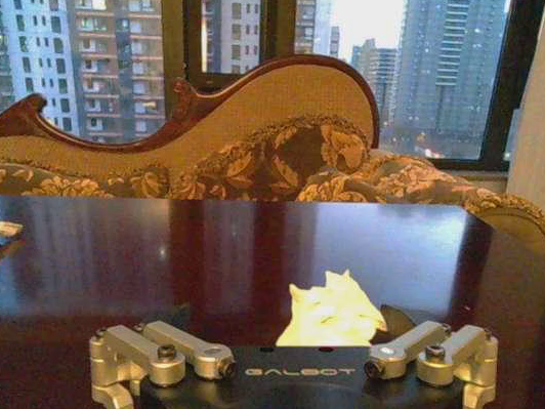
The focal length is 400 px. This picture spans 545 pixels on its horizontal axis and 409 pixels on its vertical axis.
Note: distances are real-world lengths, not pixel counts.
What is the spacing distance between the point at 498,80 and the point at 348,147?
4.887 ft

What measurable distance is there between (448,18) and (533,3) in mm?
457

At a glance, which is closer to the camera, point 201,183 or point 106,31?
point 201,183

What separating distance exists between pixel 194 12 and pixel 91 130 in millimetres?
812

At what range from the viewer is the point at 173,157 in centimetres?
145.7

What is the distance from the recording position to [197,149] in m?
1.462

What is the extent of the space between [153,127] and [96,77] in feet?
1.198

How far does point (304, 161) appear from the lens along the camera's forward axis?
1269mm

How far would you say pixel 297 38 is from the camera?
2.069 meters

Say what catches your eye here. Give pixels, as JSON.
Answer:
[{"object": "crumpled white scrap", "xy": [332, 314]}]

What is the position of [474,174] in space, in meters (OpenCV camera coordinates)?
(1.168, -0.172, 2.322)

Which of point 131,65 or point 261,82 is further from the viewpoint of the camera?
point 131,65

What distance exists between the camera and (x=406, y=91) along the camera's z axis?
220.2 cm

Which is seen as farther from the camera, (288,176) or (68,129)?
(68,129)

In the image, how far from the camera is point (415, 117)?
2.249 m

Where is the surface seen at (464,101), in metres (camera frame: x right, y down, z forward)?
(1.072, -0.572, 2.255)

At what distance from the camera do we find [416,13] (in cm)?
209.8

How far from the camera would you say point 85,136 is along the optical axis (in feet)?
6.924
